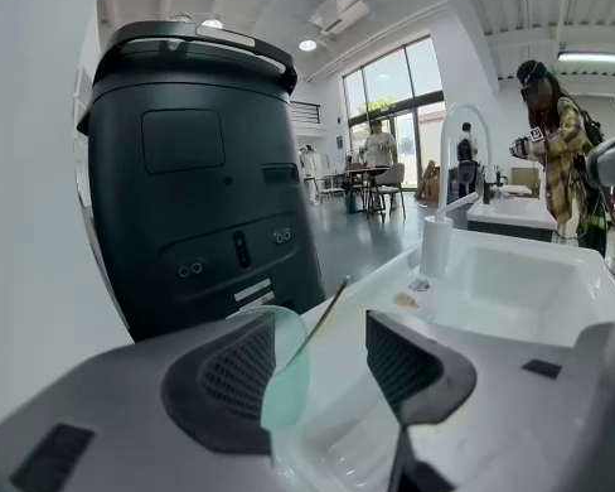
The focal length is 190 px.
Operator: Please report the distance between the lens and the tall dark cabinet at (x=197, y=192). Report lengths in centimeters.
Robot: ~33.0 centimeters
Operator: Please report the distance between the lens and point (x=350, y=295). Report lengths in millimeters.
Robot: ~287 millimeters
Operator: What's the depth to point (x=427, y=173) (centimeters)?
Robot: ~348.3 centimeters
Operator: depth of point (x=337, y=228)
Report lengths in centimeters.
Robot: ~251.6 centimeters
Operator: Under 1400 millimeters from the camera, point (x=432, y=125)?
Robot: no
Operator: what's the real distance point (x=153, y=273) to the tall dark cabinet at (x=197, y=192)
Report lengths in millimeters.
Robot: ~173 millimeters
